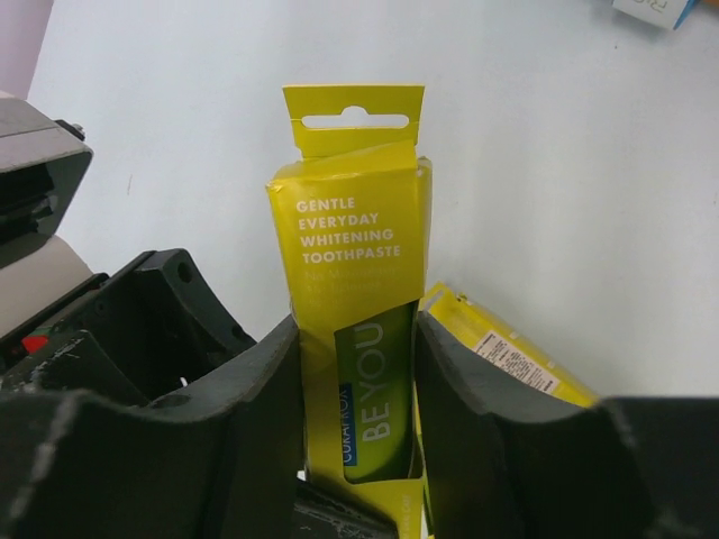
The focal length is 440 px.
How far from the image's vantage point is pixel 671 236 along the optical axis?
30.3 cm

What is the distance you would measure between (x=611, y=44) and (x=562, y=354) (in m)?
0.247

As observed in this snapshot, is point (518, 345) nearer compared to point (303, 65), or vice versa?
point (518, 345)

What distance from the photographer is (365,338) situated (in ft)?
0.414

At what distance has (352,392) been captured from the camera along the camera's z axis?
0.431 ft

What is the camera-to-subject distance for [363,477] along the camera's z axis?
0.462 ft

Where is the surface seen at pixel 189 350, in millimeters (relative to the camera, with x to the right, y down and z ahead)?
(-68, 31, 170)

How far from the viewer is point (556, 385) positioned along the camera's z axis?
28.0cm

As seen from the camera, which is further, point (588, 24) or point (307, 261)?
point (588, 24)

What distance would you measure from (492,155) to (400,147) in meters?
0.267

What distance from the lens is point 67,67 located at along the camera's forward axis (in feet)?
2.004

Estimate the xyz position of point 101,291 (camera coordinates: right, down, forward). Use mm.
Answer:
(-87, 6, 144)

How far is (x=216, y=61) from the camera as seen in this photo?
0.501 meters

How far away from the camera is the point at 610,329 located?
0.305 m

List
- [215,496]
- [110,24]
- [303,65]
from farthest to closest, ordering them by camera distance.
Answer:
[110,24] > [303,65] > [215,496]

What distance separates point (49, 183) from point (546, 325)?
0.304 m

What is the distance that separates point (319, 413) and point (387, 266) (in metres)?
0.050
